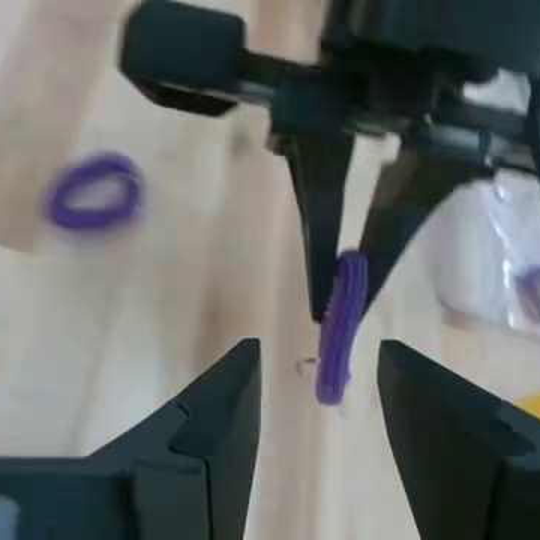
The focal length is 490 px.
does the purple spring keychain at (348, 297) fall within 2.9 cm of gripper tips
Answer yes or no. no
